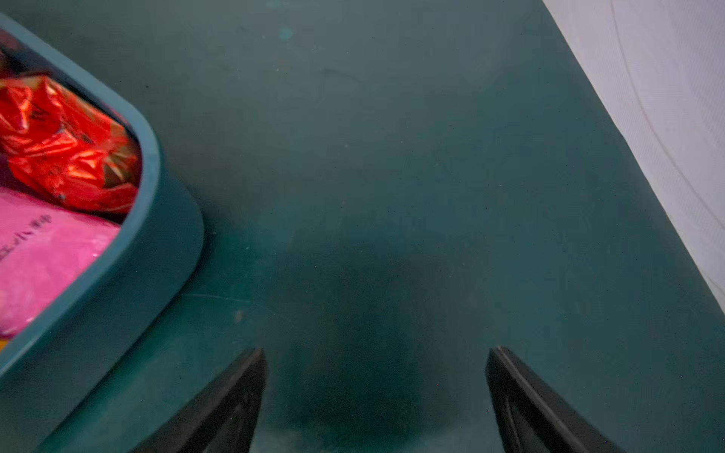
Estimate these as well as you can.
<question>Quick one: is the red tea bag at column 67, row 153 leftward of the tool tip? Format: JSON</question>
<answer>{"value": true}</answer>
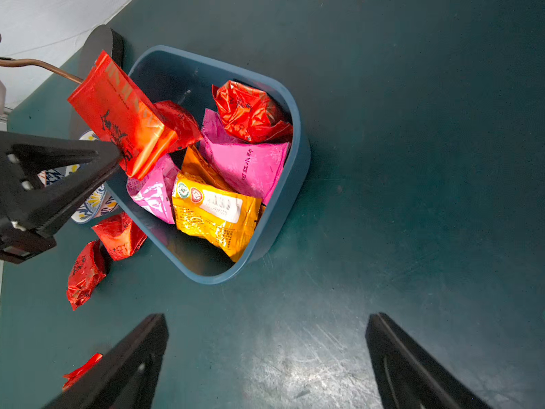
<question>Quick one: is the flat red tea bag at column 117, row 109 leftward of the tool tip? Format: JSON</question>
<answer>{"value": true}</answer>
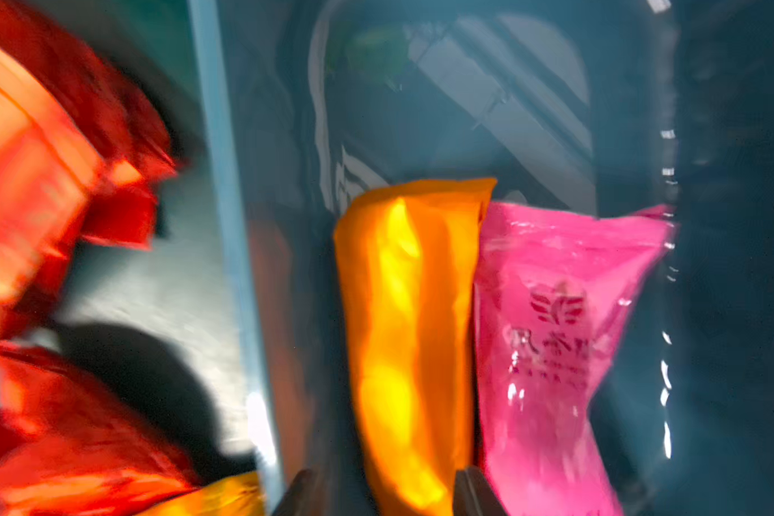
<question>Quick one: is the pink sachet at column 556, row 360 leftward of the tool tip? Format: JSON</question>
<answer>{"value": false}</answer>
